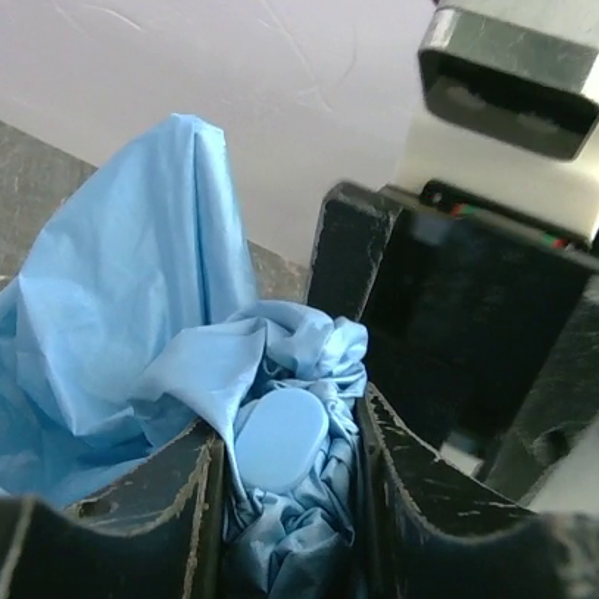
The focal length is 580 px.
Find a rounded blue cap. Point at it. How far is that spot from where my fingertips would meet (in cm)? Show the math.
Where the fingertips would meet: pixel (298, 400), depth: about 14.9 cm
Rounded blue cap: pixel (280, 433), depth: about 10.9 cm
Forward = object depth - fingertip depth = 10.9 - 14.9 = -4.0 cm
Right of the fingertips: about -0.3 cm
Down from the fingertips: about 0.1 cm
Total distance = sqrt(forward^2 + right^2 + down^2) = sqrt((-4.0)^2 + (-0.3)^2 + 0.1^2) = 4.0 cm
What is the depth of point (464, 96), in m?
0.137
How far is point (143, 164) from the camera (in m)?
0.210
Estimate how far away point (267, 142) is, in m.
0.710
